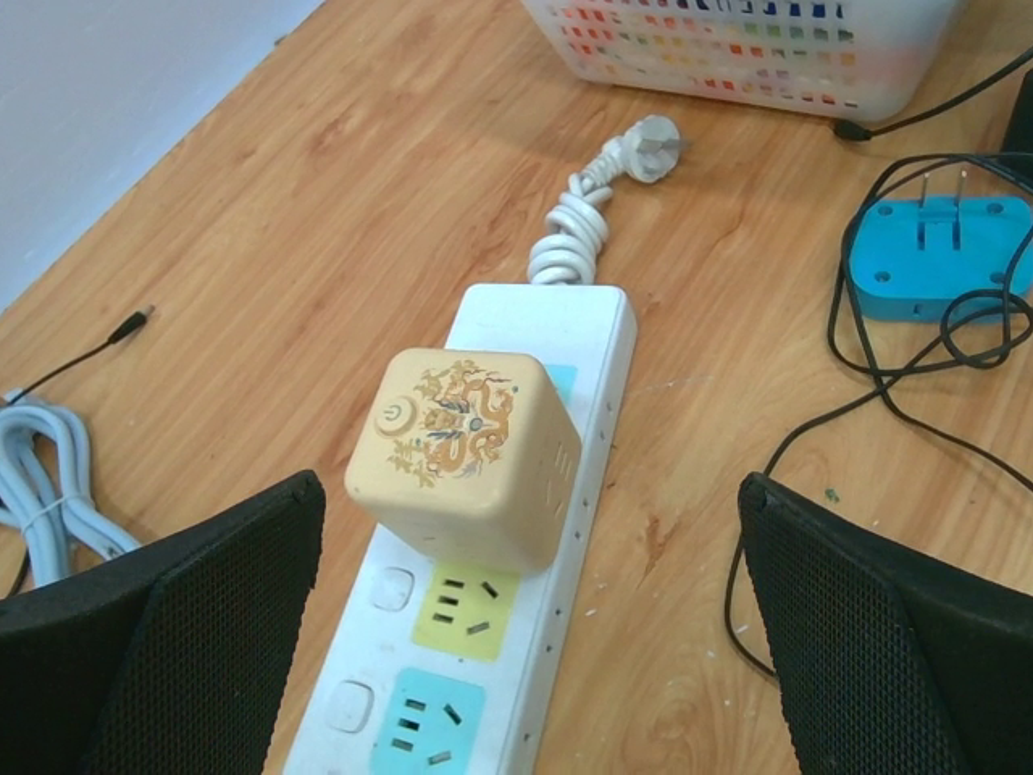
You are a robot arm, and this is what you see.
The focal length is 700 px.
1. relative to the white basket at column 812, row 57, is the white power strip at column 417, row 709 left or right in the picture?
Left.
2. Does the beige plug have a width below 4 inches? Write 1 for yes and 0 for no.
1
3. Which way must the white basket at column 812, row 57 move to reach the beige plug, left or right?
Left.
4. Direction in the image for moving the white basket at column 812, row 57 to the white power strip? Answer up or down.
Down.
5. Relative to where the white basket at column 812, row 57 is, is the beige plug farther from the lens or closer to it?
Closer.
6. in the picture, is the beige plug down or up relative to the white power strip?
Up.
